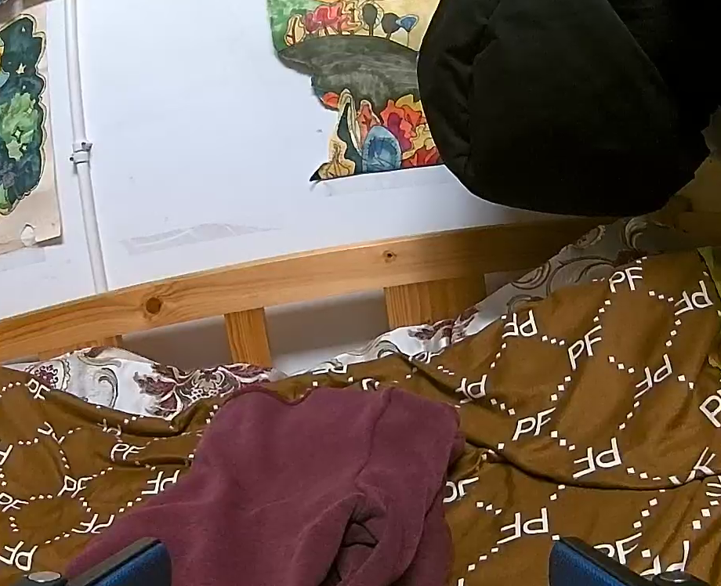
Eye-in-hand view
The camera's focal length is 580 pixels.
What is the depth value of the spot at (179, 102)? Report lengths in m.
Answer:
0.733 m
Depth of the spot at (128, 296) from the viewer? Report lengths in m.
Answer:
0.683 m
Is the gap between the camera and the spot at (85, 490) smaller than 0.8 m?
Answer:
yes
